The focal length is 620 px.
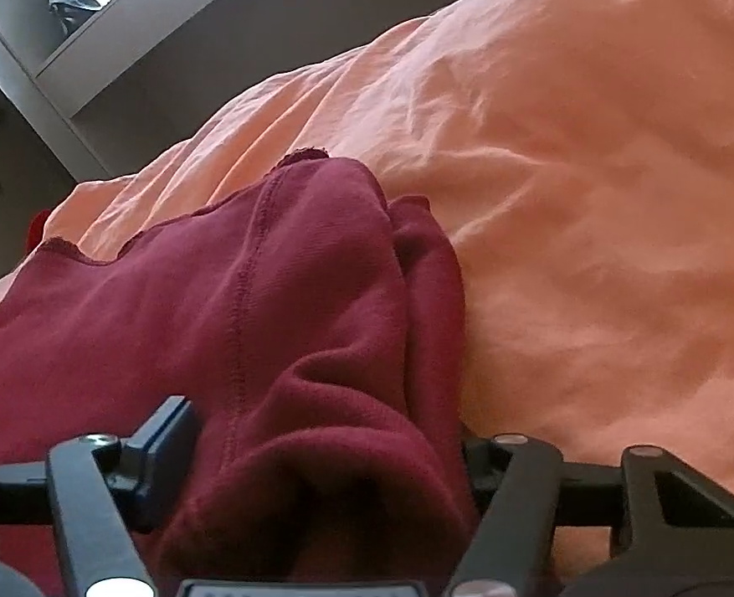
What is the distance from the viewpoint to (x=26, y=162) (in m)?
2.291

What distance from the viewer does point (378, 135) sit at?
12.19 inches

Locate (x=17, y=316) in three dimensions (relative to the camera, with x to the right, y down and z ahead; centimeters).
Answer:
(-12.5, 0.7, 20.0)

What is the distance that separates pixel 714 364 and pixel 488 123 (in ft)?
0.481

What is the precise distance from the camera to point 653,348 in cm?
15.5

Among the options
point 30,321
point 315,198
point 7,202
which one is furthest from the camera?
point 7,202

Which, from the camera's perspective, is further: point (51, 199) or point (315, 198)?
point (51, 199)

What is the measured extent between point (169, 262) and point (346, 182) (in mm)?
60

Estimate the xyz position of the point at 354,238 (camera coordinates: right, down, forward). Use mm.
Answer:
(-3, -15, 153)

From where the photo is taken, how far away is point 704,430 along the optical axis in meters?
0.131

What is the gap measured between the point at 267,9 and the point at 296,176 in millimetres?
2195

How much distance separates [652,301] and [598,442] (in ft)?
0.154

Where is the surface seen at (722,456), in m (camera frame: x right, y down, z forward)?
(0.082, 0.036, 0.123)

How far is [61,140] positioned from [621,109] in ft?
6.369

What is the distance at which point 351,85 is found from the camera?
0.485m

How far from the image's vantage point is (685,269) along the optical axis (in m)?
0.165

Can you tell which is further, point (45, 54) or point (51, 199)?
point (51, 199)

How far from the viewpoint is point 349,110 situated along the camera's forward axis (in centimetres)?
44.2

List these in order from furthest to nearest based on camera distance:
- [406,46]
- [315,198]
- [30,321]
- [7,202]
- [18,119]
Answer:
[7,202]
[18,119]
[406,46]
[30,321]
[315,198]

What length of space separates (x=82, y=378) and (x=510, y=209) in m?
0.150

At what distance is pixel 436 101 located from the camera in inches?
11.28

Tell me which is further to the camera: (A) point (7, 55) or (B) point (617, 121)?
(A) point (7, 55)

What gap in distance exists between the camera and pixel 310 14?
2112 millimetres
